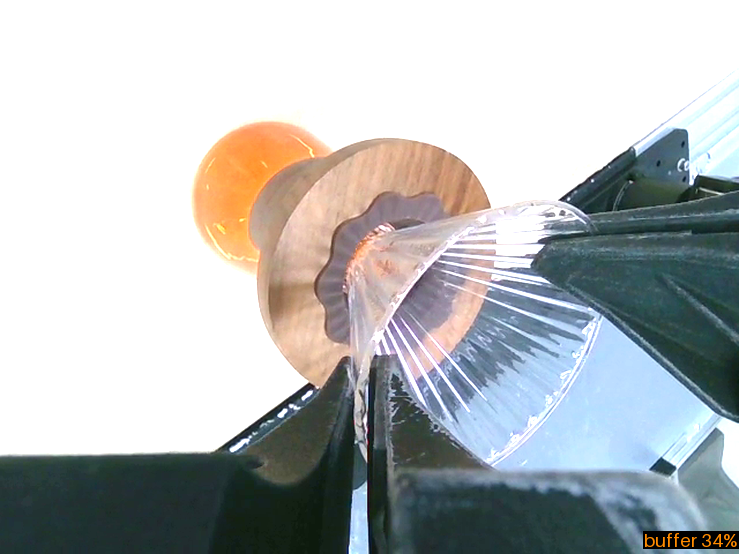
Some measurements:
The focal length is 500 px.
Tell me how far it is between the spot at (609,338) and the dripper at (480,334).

approx. 410 mm

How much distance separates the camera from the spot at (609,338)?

approx. 531 mm

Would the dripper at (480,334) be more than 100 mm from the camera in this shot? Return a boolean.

true

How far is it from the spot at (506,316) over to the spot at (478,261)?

approx. 25 mm

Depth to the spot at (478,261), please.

approx. 182 mm

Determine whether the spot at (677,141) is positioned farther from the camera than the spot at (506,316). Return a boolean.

true

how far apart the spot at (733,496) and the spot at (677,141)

approx. 2264 mm

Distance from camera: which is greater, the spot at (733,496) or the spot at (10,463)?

the spot at (733,496)

